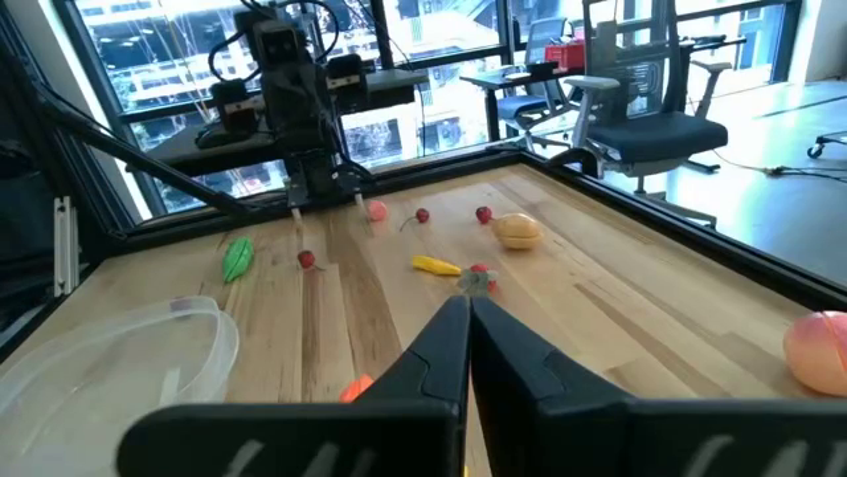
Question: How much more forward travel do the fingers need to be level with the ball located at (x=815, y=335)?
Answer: 13.4 cm

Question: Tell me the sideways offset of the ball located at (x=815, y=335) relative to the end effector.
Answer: 23.1 cm right

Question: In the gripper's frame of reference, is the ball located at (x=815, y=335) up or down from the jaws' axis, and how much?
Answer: 9.4 cm down

